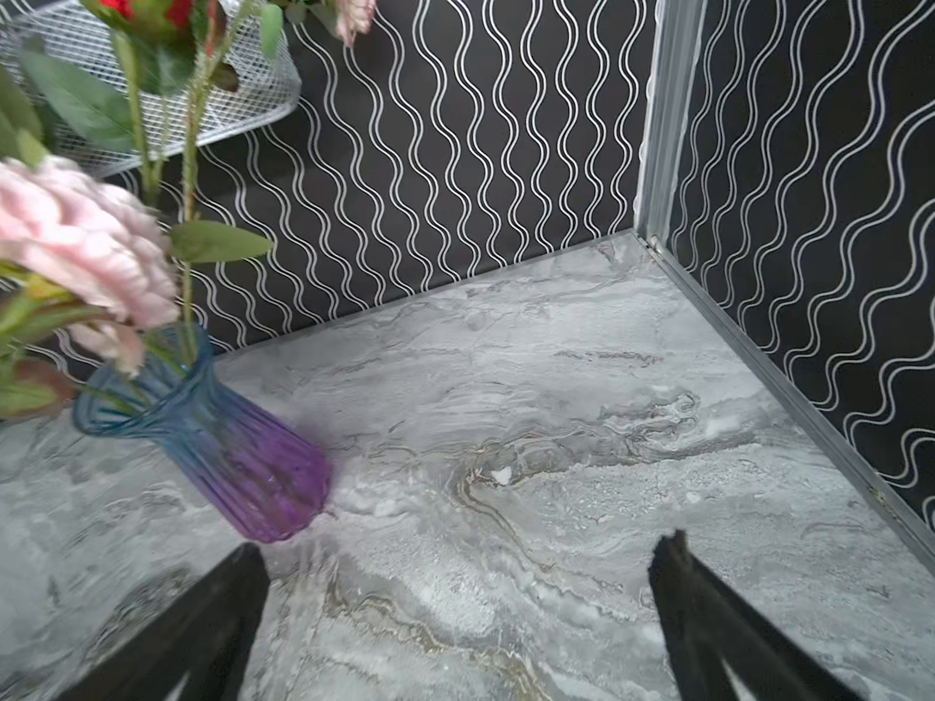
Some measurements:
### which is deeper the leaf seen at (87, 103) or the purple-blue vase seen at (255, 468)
purple-blue vase

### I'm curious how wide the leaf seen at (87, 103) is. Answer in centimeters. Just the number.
2.4

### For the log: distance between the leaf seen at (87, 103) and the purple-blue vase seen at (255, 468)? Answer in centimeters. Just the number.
28.4

